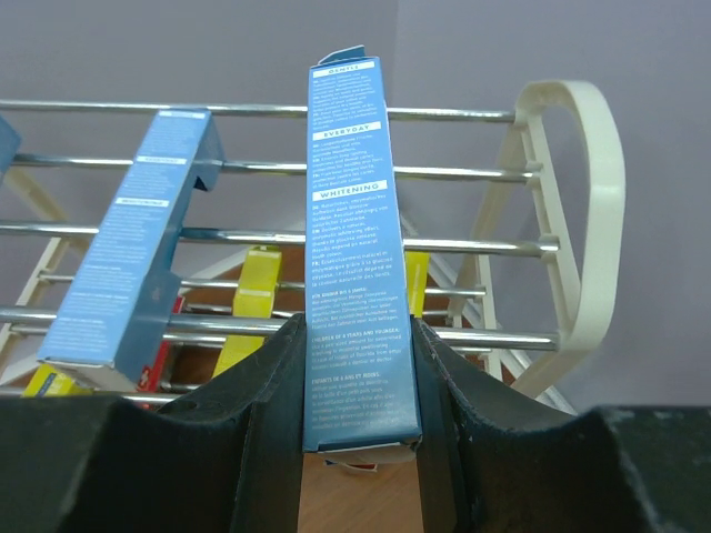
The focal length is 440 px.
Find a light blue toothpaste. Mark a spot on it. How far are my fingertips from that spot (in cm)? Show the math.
Where the fingertips would meet: pixel (360, 326), depth ≈ 14.9 cm
Light blue toothpaste: pixel (353, 222), depth ≈ 15.1 cm
Ahead = object depth − fingertip depth = 15.1 − 14.9 = 0.2 cm
Right of the fingertips ≈ -0.2 cm
Down from the fingertips ≈ -3.5 cm
Straight-line distance = √(ahead² + right² + down²) = √(0.2² + (-0.2)² + (-3.5)²) = 3.5 cm
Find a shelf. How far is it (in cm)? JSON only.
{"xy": [603, 211], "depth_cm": 19.4}
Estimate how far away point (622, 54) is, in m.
0.323
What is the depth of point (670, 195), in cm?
34.0
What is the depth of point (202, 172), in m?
0.255
